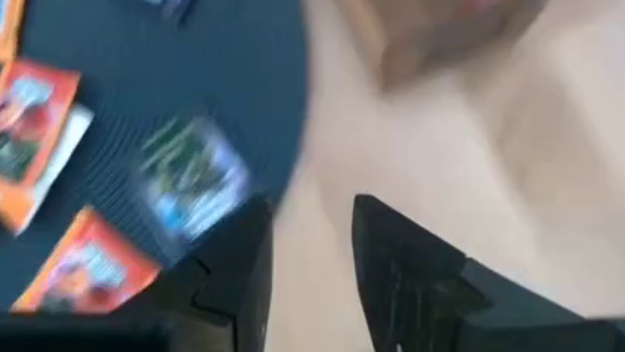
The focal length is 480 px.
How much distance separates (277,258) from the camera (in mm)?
267

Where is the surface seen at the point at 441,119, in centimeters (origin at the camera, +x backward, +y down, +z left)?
(-26.0, -3.1, -6.8)

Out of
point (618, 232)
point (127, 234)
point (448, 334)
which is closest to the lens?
point (448, 334)

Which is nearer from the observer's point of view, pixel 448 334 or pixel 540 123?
pixel 448 334

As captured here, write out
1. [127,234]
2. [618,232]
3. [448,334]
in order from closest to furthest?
[448,334] → [618,232] → [127,234]

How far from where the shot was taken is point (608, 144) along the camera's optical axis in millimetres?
247

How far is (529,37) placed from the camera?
255 mm

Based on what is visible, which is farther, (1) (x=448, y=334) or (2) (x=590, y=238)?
(2) (x=590, y=238)

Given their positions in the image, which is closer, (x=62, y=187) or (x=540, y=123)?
(x=540, y=123)

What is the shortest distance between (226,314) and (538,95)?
240mm

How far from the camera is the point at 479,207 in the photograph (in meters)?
0.25

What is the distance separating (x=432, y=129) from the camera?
0.26 meters

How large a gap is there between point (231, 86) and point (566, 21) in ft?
0.60

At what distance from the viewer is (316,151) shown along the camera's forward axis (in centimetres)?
26.8

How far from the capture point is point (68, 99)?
0.28 meters

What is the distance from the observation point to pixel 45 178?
0.912 feet

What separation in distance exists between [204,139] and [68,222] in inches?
3.97

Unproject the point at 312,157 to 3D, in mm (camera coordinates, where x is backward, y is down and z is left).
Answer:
(-268, -11, 1)

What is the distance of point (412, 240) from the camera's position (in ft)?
0.28

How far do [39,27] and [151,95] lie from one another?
9.7 centimetres

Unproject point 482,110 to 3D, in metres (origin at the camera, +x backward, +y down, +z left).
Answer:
(-0.257, -0.035, -0.089)

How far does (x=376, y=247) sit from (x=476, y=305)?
3.2 cm

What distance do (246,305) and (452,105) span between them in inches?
8.67
